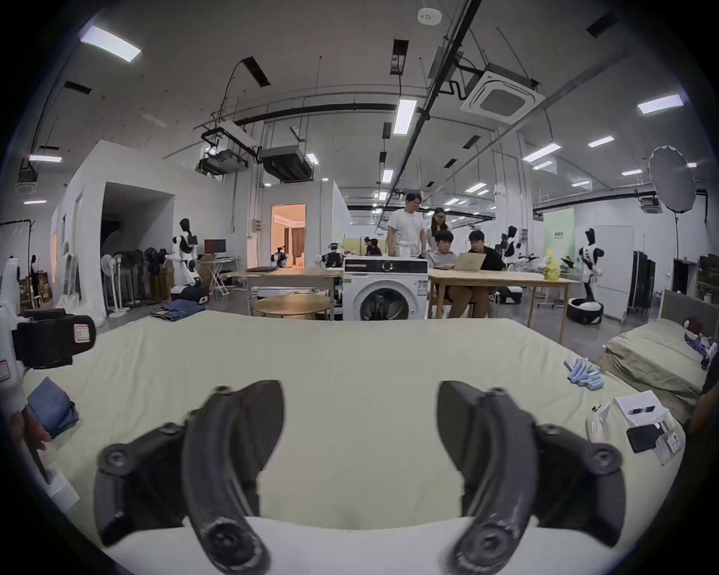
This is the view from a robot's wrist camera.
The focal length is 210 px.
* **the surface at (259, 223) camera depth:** 19.4 ft.
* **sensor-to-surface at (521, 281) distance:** 4.5 ft.
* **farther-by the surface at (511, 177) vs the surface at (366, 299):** 11.2 ft.
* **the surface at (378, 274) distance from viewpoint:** 4.6 ft.
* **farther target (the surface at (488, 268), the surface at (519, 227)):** The surface at (519, 227).
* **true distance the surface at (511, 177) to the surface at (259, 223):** 26.2 ft.
